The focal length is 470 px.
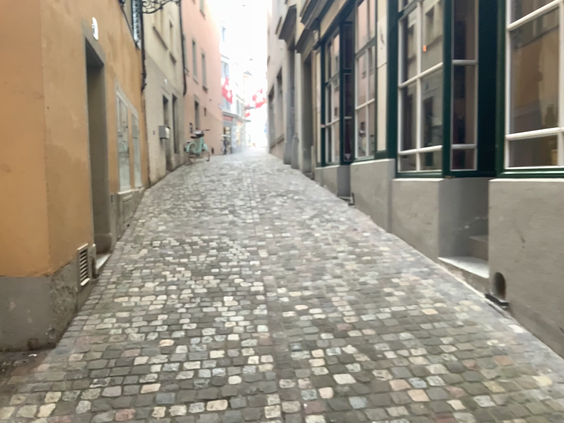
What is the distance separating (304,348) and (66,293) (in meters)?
1.56

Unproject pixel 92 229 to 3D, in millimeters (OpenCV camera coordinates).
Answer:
(-1523, 144, 3912)

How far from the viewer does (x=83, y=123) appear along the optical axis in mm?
3643

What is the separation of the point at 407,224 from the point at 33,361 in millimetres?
3632

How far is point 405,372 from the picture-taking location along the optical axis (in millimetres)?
2553

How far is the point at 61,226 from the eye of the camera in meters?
3.06

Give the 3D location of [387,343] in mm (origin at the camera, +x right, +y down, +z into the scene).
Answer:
(665, 795, 2861)

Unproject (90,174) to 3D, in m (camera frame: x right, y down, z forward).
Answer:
(-1.53, -0.31, 3.88)

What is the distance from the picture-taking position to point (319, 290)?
3752 mm

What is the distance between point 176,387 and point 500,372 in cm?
171

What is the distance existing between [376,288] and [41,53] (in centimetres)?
284

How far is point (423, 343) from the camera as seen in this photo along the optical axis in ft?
9.32

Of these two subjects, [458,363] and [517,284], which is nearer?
[458,363]

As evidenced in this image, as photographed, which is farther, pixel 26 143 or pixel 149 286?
pixel 149 286

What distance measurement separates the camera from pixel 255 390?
2.43 meters

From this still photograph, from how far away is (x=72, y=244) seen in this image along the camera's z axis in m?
3.21

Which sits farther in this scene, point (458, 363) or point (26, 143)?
point (26, 143)

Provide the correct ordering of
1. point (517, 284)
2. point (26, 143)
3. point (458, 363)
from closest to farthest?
point (458, 363) → point (26, 143) → point (517, 284)

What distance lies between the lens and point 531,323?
2.94 m

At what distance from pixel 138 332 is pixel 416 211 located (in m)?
2.91

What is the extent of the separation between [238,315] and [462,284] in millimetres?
1805

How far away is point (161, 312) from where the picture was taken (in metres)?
3.40

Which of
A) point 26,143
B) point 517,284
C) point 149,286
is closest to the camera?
point 26,143
